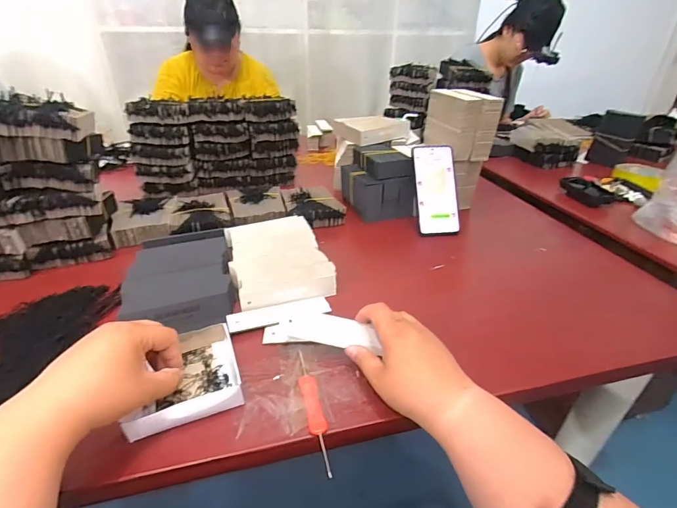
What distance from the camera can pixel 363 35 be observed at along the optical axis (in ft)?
5.595

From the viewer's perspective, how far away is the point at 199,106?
0.737m

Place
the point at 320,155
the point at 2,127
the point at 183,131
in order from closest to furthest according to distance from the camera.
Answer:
the point at 2,127, the point at 183,131, the point at 320,155

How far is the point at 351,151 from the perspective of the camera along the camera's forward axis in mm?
797

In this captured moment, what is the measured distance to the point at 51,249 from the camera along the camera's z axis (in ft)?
1.837

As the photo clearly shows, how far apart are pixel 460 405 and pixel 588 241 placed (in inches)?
22.26

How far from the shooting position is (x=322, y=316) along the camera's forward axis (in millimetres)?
444

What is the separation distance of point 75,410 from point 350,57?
186.6cm

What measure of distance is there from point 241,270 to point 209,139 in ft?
1.281

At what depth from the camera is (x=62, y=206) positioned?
0.541m

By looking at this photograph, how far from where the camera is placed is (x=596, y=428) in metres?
0.593

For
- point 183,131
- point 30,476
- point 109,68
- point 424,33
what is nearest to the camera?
point 30,476

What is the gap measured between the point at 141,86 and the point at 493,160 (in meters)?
1.510

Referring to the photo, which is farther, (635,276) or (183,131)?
(183,131)

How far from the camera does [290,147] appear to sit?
0.836 m

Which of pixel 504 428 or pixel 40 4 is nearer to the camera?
pixel 504 428

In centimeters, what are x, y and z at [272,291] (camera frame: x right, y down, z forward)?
(-8.4, 4.8, 48.1)

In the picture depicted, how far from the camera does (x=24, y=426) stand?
247 millimetres

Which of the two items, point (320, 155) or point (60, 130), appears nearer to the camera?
point (60, 130)

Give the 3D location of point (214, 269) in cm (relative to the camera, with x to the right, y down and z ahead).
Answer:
(-17.3, 2.1, 52.2)

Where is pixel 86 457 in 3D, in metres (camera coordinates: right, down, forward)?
(-0.219, 0.177, 0.326)

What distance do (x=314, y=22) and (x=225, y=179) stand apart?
1328 millimetres

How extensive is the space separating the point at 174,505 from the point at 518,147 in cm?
119.7
